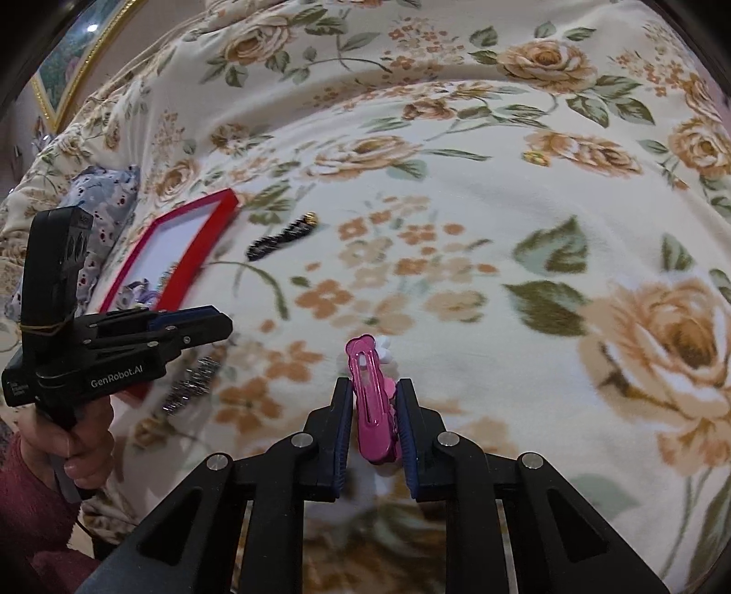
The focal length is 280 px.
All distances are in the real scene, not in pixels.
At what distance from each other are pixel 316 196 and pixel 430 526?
0.981ft

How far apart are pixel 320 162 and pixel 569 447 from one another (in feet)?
1.256

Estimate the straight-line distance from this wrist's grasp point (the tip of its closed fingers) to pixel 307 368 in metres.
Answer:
0.048

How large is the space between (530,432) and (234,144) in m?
0.696

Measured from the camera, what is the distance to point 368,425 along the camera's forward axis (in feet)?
0.338

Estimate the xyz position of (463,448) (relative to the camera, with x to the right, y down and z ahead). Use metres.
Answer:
(0.027, 0.040, 0.074)

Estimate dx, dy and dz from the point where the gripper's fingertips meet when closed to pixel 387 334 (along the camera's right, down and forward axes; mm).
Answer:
(8, -25, 29)

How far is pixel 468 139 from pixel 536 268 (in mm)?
212

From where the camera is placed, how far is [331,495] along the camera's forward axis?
0.213 feet

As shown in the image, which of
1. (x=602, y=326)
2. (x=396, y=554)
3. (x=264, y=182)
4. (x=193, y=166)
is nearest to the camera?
(x=396, y=554)

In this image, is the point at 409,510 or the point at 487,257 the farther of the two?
the point at 487,257

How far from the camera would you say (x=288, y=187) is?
0.324m

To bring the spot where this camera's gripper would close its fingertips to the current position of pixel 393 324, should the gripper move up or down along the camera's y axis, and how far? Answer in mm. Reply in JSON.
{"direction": "up", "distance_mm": 30}

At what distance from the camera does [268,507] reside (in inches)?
1.99

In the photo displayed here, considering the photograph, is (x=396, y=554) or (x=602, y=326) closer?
(x=396, y=554)

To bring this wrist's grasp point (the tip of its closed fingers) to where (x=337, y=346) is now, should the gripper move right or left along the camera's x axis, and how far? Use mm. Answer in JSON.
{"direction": "left", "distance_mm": 20}

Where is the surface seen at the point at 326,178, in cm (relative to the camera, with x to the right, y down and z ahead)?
(-5.2, -15.6, 29.8)

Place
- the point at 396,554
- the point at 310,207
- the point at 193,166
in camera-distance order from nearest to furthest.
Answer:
1. the point at 396,554
2. the point at 310,207
3. the point at 193,166

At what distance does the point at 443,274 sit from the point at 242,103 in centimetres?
59.8

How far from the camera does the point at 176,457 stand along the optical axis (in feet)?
0.456

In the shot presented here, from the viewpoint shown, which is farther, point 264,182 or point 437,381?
point 264,182

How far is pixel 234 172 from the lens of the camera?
0.450 meters

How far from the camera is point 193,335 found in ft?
0.515

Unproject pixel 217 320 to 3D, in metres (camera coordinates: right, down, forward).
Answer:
(-0.107, 0.005, 0.176)

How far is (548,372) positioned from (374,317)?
0.338 ft

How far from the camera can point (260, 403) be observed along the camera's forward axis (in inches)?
5.90

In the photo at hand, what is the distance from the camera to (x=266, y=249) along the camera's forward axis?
25.6 cm
